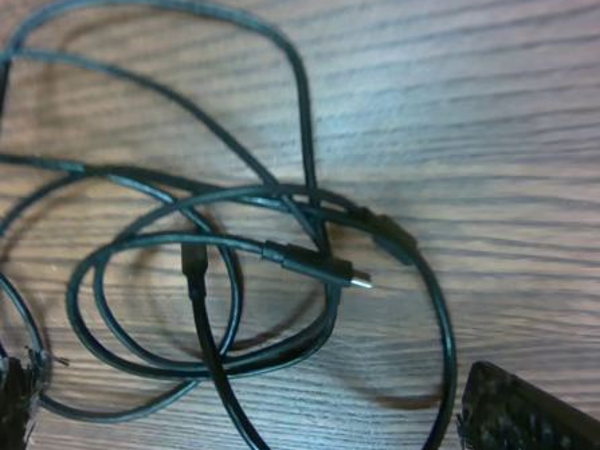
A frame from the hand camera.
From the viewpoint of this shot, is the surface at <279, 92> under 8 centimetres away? No
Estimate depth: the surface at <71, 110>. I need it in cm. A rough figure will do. About 20 centimetres
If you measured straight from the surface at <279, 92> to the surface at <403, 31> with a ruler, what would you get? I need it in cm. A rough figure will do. About 6 centimetres
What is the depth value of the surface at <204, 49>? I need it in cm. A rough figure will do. About 19 centimetres
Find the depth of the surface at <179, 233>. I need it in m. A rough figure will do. About 0.19 metres
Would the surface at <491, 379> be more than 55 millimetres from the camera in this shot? Yes
